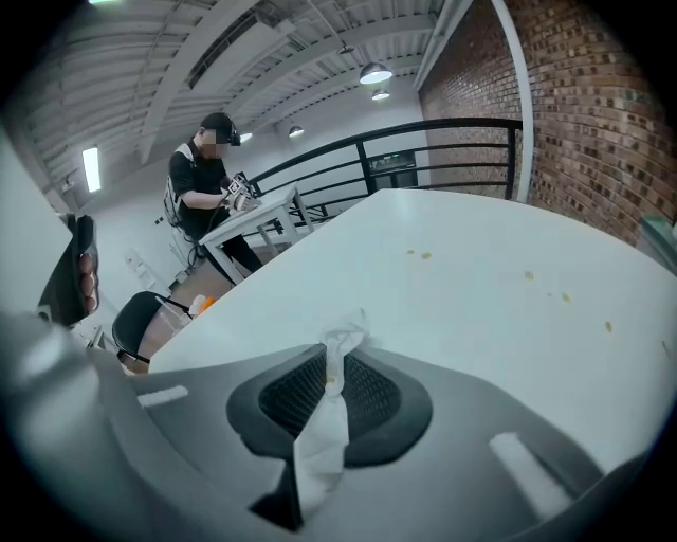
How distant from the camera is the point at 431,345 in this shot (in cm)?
9.0

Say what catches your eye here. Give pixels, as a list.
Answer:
- table (496, 307)
- person (201, 179)
- tissue (319, 434)

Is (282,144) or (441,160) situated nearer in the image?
(441,160)

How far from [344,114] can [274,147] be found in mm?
2583

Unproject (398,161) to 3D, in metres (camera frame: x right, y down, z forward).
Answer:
(2.137, -3.447, 4.728)

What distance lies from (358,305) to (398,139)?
5.898m

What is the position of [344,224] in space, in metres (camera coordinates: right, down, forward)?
(0.015, -0.065, 0.273)

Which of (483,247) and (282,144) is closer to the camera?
(483,247)

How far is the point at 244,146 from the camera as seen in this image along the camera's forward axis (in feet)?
12.438

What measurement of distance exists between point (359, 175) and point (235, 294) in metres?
5.266

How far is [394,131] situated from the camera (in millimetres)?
1021

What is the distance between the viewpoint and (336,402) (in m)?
0.088

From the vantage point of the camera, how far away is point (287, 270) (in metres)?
0.217

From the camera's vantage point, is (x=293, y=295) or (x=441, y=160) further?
(x=441, y=160)

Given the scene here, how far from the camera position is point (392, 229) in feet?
0.704

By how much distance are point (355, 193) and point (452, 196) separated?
516.9 cm

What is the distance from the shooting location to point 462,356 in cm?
7.6

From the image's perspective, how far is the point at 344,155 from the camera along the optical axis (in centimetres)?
443.9
